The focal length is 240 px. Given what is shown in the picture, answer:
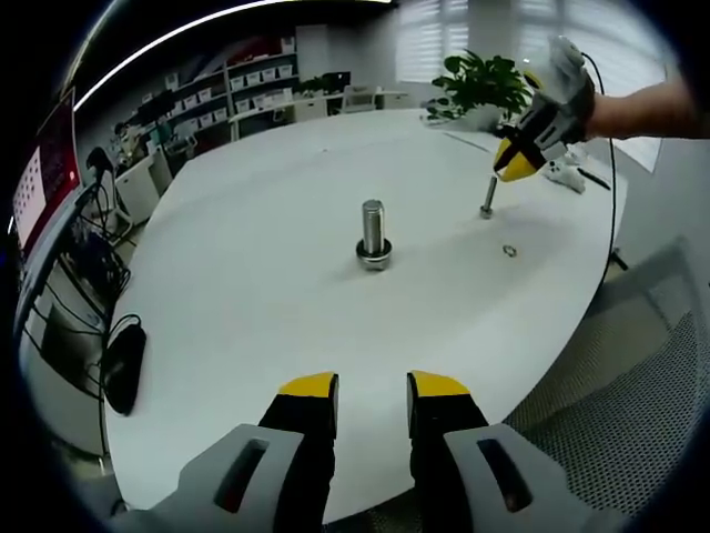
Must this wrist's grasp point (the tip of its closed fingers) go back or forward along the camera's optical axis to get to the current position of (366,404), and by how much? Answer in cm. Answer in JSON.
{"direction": "forward", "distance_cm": 2.5}

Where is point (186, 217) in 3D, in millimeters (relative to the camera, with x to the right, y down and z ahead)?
(-363, -107, 358)

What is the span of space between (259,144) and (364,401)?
828 millimetres

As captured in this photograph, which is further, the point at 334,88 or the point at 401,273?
the point at 334,88

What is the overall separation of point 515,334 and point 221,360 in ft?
0.88

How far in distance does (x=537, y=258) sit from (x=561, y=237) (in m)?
0.10

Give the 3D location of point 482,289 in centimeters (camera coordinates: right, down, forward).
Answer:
(11.4, 1.9, 21.7)

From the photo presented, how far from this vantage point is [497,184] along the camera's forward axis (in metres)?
0.38

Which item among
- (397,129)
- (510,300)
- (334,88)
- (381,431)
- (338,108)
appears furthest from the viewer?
(334,88)

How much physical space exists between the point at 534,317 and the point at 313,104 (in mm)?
2993

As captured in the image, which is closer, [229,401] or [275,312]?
[229,401]

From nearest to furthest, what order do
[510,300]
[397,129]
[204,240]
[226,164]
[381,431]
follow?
[381,431] → [510,300] → [204,240] → [226,164] → [397,129]

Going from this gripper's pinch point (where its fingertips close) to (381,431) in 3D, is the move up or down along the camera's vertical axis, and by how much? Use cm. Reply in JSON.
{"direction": "down", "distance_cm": 6.1}

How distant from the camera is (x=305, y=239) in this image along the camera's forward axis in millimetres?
281

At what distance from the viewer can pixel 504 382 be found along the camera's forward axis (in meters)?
0.15

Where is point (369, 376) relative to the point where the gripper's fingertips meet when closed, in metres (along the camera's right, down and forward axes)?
(0.004, 0.030, 0.040)

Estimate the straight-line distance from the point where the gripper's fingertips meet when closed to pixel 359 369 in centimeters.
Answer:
5.2

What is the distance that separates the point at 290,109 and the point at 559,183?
3.09 m

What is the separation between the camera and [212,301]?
217 mm

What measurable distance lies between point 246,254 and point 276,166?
31.3 cm

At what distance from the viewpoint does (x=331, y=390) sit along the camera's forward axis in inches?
3.52

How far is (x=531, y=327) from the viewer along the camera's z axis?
0.18 meters

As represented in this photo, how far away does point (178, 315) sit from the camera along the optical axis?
0.664 ft

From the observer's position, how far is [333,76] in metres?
2.66

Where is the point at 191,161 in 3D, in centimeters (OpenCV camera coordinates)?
(-76.4, -47.0, 71.7)

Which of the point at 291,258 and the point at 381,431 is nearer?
the point at 381,431

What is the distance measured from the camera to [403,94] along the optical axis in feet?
8.25
